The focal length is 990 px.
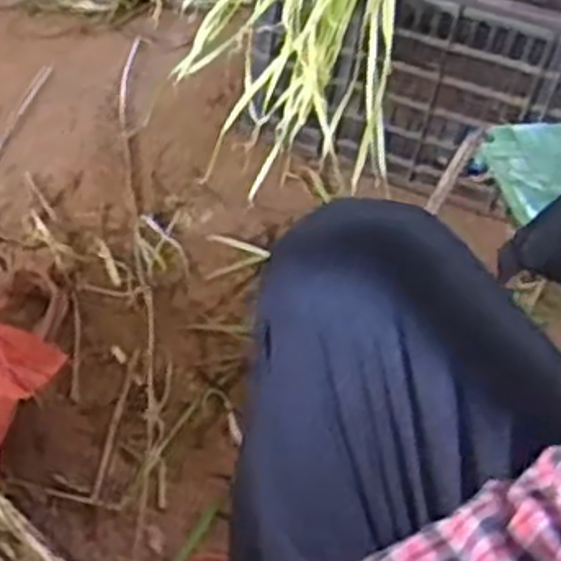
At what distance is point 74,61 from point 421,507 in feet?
3.362

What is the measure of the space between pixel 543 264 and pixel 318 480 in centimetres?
28.4

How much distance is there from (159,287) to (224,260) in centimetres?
8.0

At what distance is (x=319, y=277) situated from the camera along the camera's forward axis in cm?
52.5

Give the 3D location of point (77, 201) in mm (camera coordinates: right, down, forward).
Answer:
(-234, -90, 1125)

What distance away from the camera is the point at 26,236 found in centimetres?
107.9

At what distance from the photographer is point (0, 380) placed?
0.868 m

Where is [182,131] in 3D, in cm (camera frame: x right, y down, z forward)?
(-12.3, -18.6, 122.5)

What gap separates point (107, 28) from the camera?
139.0cm

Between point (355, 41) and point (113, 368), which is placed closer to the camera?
point (113, 368)

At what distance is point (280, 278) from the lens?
21.65 inches

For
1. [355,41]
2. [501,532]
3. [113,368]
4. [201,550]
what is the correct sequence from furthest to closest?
[355,41], [113,368], [201,550], [501,532]

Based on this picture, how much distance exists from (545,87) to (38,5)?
2.313 ft

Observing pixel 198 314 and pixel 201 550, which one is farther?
pixel 198 314

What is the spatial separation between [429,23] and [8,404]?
596 millimetres

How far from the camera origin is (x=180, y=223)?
1.130 metres

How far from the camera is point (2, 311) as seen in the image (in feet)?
3.157

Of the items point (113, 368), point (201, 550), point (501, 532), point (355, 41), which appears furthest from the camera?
point (355, 41)

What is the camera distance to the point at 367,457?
0.502 meters

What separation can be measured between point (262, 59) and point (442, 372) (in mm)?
738

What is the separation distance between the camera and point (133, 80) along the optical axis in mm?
1296

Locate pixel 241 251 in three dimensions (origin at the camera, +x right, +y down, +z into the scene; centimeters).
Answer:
(-4.4, -3.3, 109.0)
